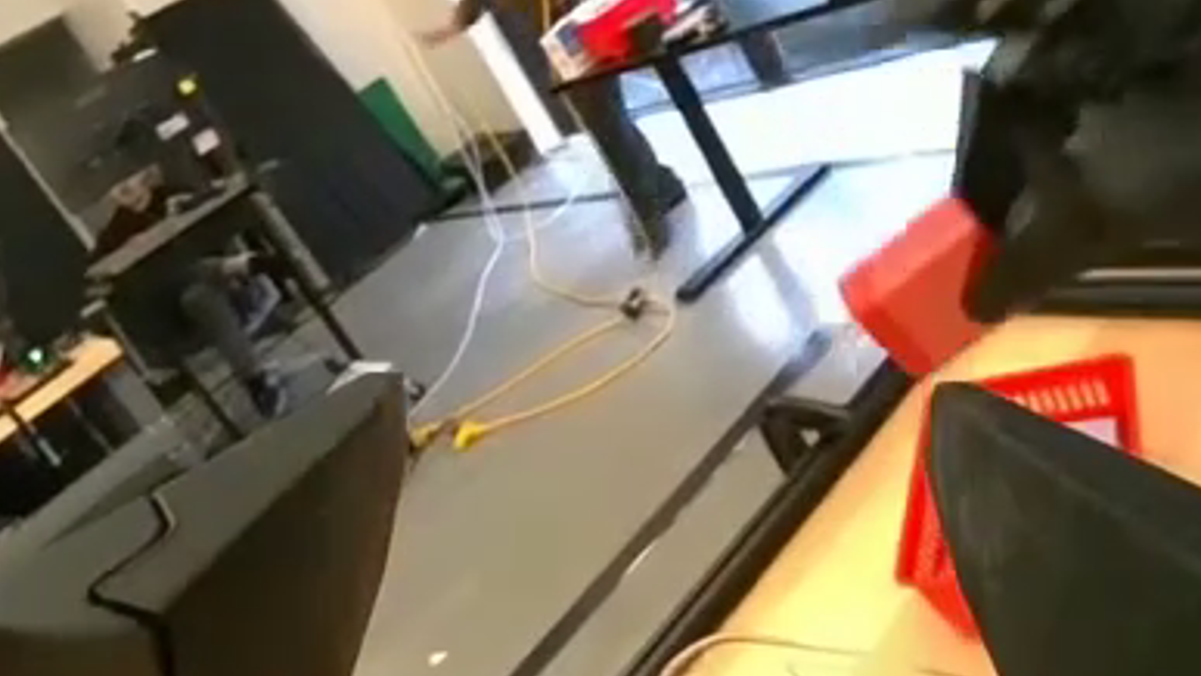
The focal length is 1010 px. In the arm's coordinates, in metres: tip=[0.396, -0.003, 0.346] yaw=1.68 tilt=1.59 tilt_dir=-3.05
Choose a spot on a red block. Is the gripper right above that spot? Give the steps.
Red block: at (907, 283)
Where the gripper would land: below the picture
Gap right in the picture ≈ 0.067 m
Gap up in the picture ≈ 0.236 m
Picture right, in the arm's axes = (cos(yaw), sin(yaw)) = (cos(1.68), sin(1.68)) = (-0.109, 0.994)
Picture up, in the arm's axes = (-sin(yaw), cos(yaw)) = (-0.994, -0.109)
Move = gap right × picture right + gap up × picture up = 0.067 × (-0.109, 0.994) + 0.236 × (-0.994, -0.109) = (-0.242, 0.041) m
Target = tip + move = (0.396, -0.003) + (-0.242, 0.041) = (0.154, 0.038) m
Distance to move = √((-0.242)² + 0.041²) = 0.245 m
Lined up (within 0.02 m)? 0.245 ≥ 0.02, so no
